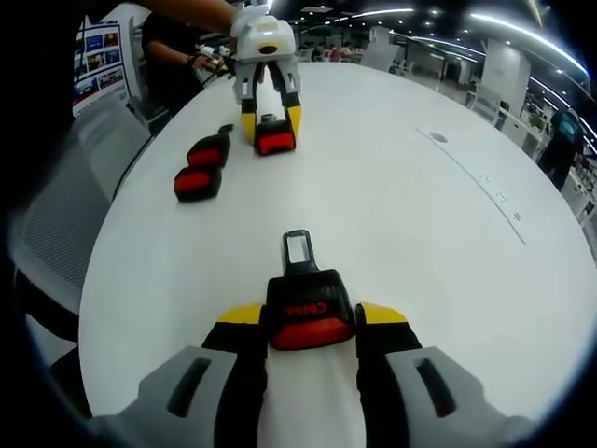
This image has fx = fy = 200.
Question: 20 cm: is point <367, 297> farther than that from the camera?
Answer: no

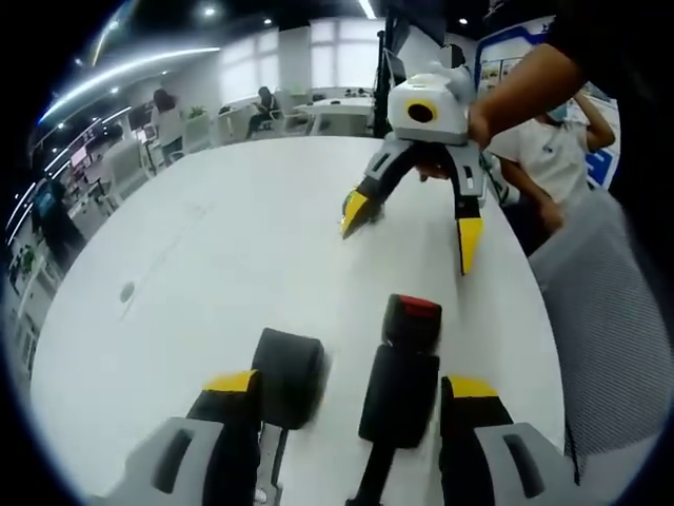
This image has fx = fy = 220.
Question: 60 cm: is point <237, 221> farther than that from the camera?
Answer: no

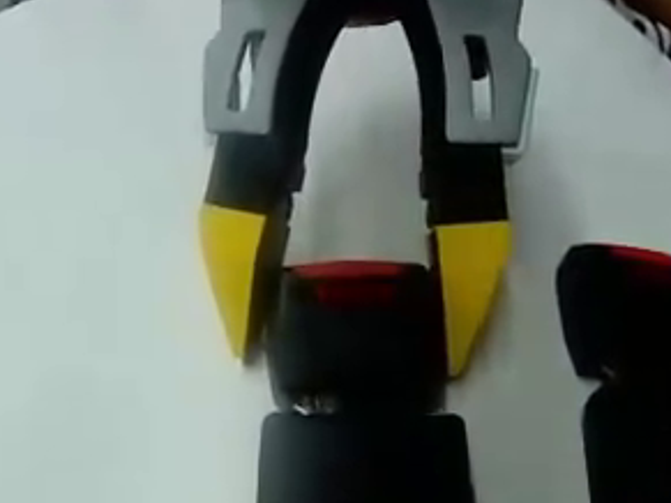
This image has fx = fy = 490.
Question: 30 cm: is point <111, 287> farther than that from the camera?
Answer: no

